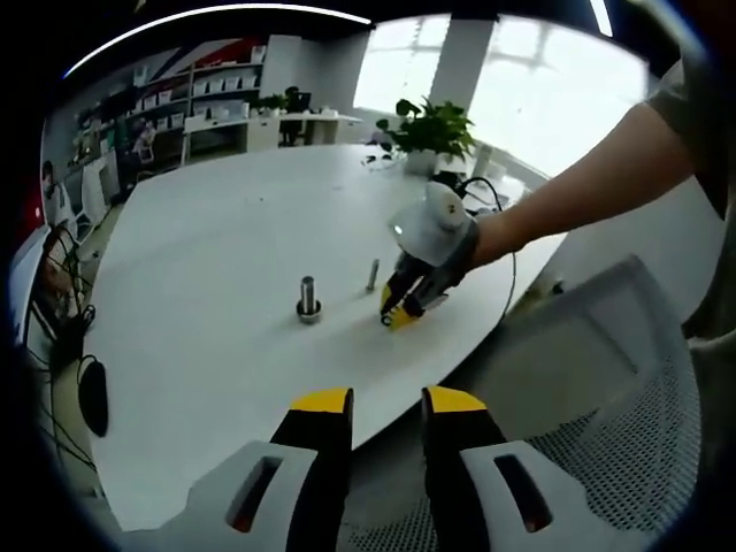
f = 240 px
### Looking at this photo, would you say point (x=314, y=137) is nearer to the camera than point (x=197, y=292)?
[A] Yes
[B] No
[B] No

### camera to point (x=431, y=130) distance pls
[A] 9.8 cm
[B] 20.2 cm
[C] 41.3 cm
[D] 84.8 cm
[D] 84.8 cm

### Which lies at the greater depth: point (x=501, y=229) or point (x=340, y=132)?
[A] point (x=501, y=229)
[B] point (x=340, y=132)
[B] point (x=340, y=132)

